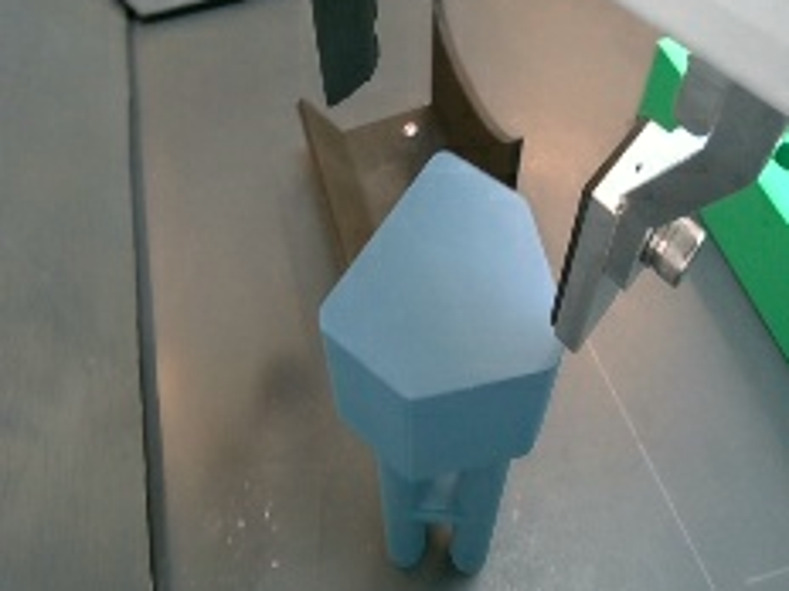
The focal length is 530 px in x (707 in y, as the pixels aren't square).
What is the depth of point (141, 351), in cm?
31.0
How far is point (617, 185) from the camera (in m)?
0.10
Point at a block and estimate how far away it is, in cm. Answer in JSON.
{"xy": [443, 351], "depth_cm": 13.6}
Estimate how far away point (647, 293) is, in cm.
33.5
